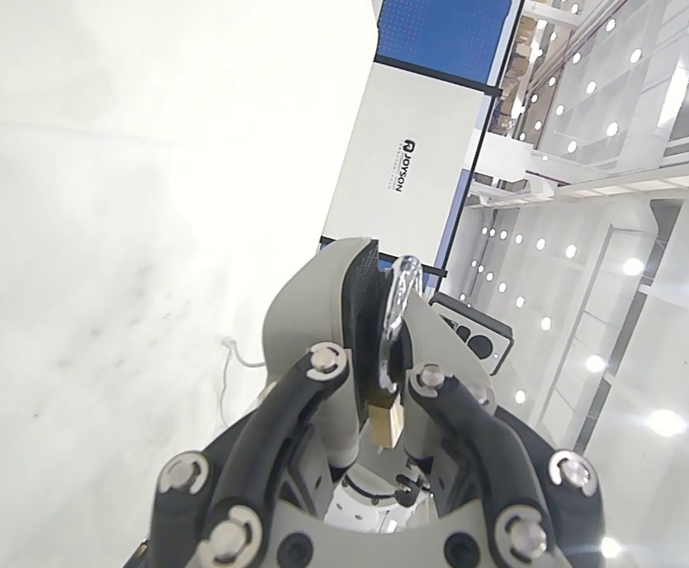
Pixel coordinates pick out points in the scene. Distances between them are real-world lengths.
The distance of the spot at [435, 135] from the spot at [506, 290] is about 7.67 meters.
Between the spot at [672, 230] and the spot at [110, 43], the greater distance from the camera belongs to the spot at [672, 230].
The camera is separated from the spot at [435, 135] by 2.94 meters.
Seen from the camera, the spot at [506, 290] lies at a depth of 9.68 meters.
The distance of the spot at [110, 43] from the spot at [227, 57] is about 0.09 meters.
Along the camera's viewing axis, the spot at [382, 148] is 3.03 meters out.
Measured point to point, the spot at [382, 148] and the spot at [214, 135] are 2.96 meters apart.
